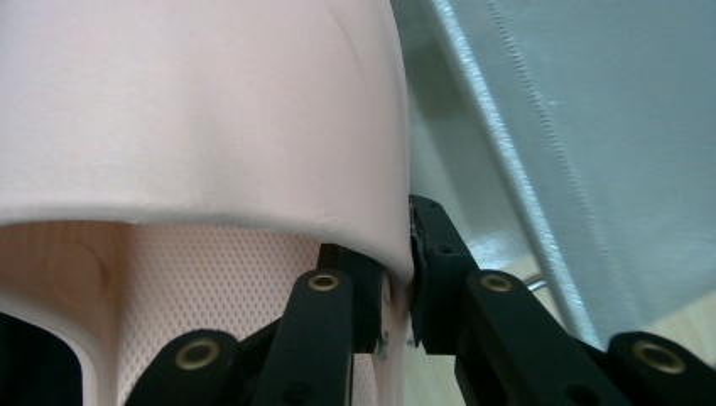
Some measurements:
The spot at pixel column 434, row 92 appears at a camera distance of 0.337 m.
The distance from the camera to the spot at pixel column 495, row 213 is 0.327 m.
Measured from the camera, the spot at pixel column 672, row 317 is 0.311 m away.
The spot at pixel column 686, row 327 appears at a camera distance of 0.313 m.
